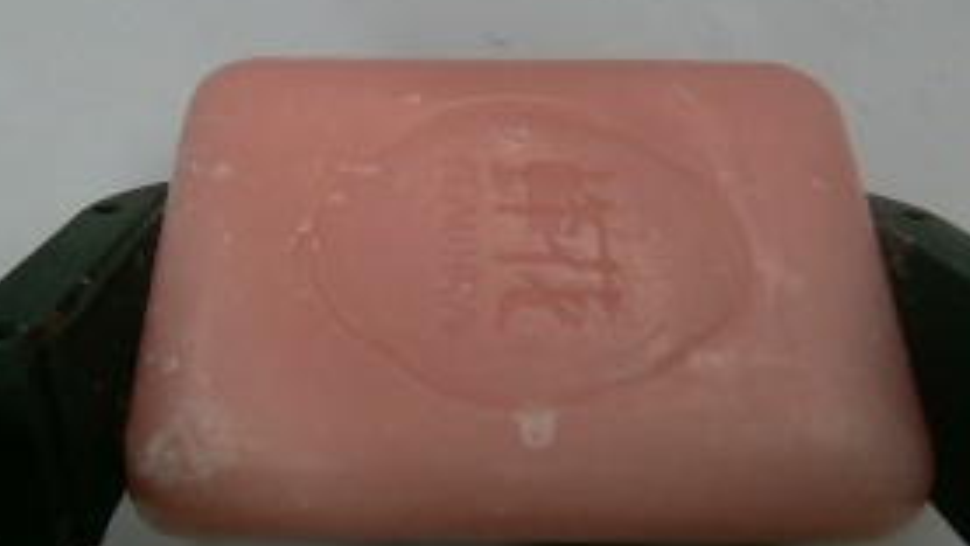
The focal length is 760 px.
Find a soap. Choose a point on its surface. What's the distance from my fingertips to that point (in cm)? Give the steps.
Where the fingertips would meet: pixel (493, 243), depth ≈ 11.2 cm
Soap: pixel (523, 327), depth ≈ 7.0 cm
Ahead = object depth - fingertip depth = 7.0 - 11.2 = -4.2 cm
Right of the fingertips ≈ -0.1 cm
Down from the fingertips ≈ 0.5 cm
Total distance = √(ahead² + right² + down²) = √((-4.2)² + (-0.1)² + 0.5²) = 4.2 cm
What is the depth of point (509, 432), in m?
0.07
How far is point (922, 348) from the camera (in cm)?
7.4
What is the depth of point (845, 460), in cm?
6.6
